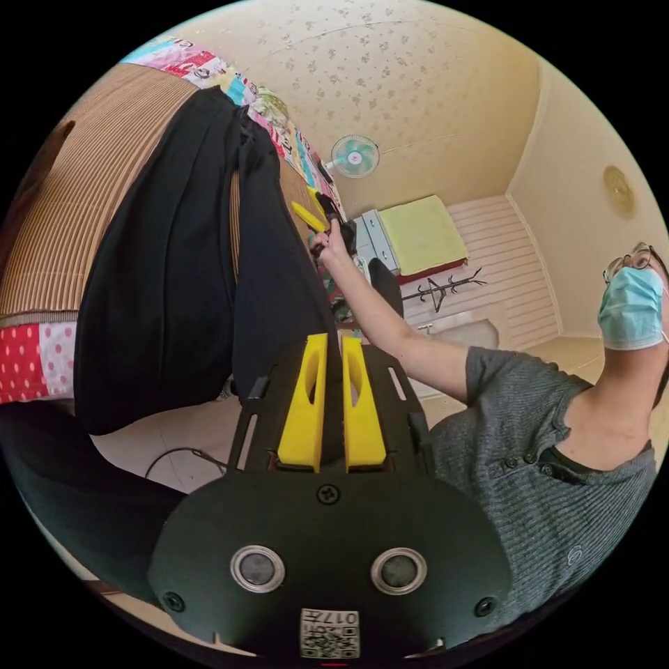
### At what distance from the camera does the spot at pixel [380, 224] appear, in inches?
86.6 inches, roughly.

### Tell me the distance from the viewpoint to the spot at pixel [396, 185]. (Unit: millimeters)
Roughly 1859 millimeters from the viewpoint.

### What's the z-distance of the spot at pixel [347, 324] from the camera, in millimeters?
Somewhere near 905 millimeters.

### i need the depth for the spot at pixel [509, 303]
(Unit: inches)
About 81.8 inches.

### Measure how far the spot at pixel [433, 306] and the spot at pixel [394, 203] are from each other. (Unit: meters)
Roughly 1.491 meters.

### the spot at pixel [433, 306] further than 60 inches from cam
Yep.

